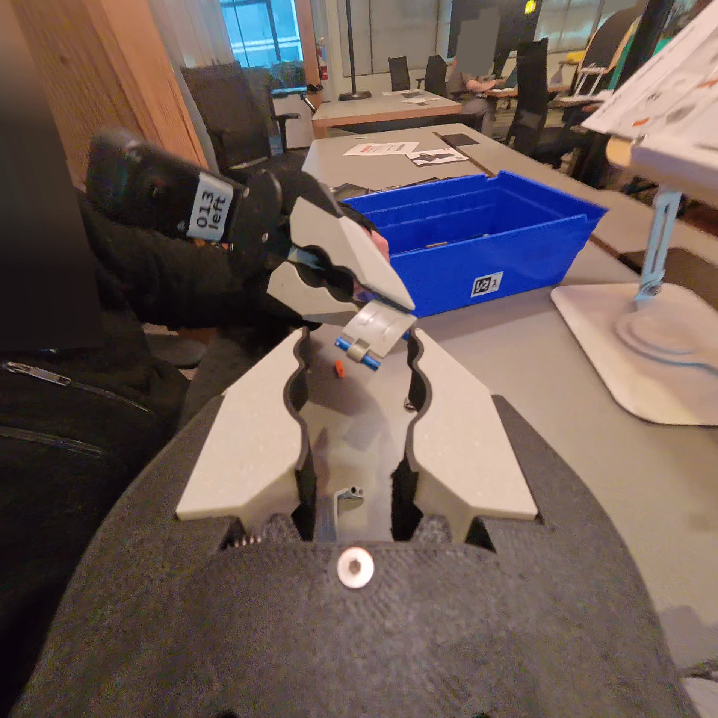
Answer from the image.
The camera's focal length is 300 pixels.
Looking at this photo, what's the depth of pixel <237, 679> in cm? A rough figure will do. 4 cm
Out of the blue pins at <371, 362> and pixel <529, 368>, which one is the farther away? pixel <529, 368>
Of the two, pixel <209, 363> and pixel <416, 124>, which one is farther back? pixel <416, 124>
I'd like to know the distance between the blue pins at <371, 362> and the grey table at <545, 389>. In cm, please. A rough figure will do. 25 cm
Between the blue bin at <486, 252> and pixel <526, 111>, which is at greater depth? pixel <526, 111>
Where along the depth axis is the grey table at <545, 389>, counting from the camera in cm? A rough figure will do. 31 cm
Straight-line distance, pixel <416, 124> to the blue bin at <486, 252> in cm? A rough figure will do. 172 cm
